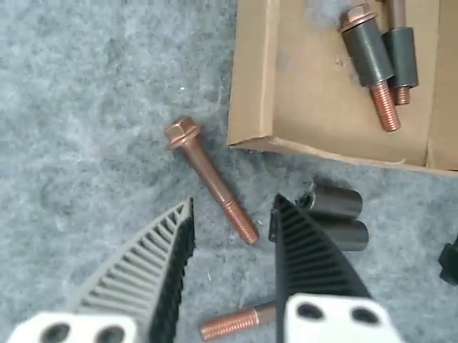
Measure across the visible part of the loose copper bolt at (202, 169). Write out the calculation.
True size ≈ 6.4 cm
Opposite edges: (176, 121), (234, 229)
Size in pixels = √((234 - 176)² + (229 - 121)²) = 123 px
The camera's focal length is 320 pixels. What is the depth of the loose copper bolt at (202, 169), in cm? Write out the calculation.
Depth = focal length · true size / size in pixels = 320 · 6.4 / 123 = 16.7 cm
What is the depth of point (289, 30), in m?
0.183
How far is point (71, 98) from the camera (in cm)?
14.9
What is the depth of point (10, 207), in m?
0.145
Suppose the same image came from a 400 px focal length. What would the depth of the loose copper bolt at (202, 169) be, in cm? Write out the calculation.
Depth = focal length · true size / size in pixels = 400 · 6.4 / 123 = 20.8 cm
